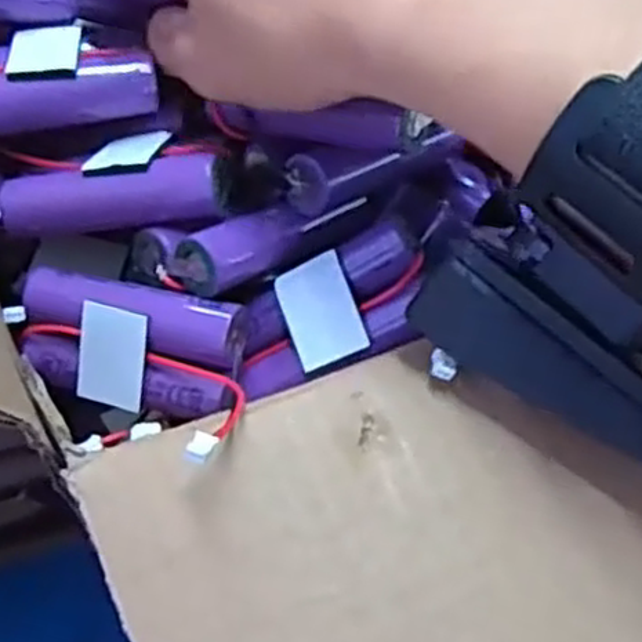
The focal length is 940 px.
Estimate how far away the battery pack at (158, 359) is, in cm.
28.0
